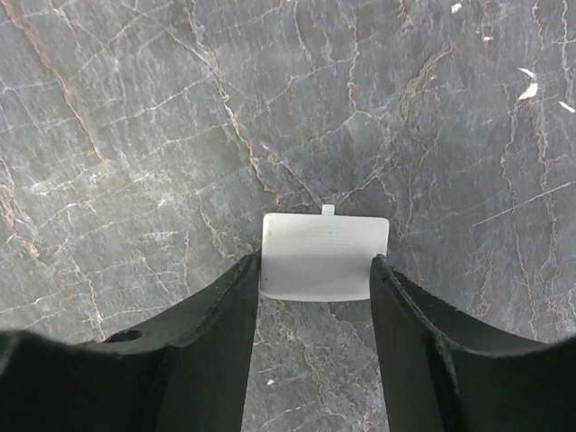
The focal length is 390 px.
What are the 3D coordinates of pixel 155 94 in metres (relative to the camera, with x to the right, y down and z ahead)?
(-0.044, -0.041, 0.134)

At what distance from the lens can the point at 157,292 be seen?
0.518 ft

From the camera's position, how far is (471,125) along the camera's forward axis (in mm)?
142

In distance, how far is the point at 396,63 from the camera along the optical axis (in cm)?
13.4

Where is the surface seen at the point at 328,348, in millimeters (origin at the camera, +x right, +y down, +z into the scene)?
(18, 59, 170)

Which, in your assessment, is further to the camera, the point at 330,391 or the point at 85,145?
the point at 330,391

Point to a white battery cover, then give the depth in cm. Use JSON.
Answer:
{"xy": [325, 243], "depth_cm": 15.0}

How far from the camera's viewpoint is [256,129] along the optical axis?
139mm

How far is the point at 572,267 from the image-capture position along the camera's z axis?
16.3 centimetres

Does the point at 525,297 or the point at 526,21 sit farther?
the point at 525,297

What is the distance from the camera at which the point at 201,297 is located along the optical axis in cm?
10.2

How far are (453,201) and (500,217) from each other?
0.91 inches

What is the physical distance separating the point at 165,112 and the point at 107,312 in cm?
8.3

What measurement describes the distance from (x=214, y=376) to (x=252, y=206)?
0.231ft

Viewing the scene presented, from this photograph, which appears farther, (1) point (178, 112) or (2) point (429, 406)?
(1) point (178, 112)

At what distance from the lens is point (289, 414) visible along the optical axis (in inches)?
7.13

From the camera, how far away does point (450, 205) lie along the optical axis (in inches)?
5.96

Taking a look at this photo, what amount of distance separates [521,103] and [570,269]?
0.080m
